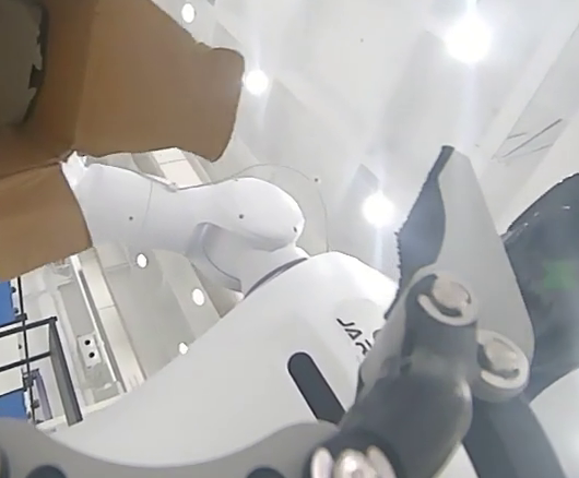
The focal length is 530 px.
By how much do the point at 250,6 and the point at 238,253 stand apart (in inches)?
217.87

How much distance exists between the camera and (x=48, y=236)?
0.574 ft

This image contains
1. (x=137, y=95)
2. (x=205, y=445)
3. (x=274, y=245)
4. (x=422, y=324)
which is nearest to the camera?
(x=422, y=324)

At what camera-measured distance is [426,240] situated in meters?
0.109

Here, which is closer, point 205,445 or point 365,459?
point 365,459

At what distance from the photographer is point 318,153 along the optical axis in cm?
569.1

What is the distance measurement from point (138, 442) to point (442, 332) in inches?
18.12

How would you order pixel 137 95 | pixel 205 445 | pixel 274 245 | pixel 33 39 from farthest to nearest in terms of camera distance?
pixel 274 245 → pixel 205 445 → pixel 33 39 → pixel 137 95

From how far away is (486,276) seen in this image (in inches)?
3.98

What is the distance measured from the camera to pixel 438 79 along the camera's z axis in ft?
15.324

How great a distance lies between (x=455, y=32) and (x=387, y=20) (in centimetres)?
58.0

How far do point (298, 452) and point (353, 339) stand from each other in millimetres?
437

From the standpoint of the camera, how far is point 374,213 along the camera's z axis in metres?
5.556

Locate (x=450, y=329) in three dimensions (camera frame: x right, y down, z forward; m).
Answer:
(0.023, 0.013, 0.089)

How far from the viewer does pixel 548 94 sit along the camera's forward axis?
423.6cm

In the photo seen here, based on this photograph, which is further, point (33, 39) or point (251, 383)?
point (251, 383)

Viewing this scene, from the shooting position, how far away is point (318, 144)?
564.3cm

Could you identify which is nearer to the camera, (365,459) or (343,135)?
(365,459)

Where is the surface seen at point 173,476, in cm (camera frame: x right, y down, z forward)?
(-1.3, 2.6, 6.2)

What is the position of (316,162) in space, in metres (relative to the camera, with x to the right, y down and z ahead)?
(0.294, -0.814, 5.768)

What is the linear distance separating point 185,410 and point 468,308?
45.0 cm

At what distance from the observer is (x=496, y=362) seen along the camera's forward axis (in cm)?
9.0

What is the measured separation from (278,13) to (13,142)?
18.626 ft
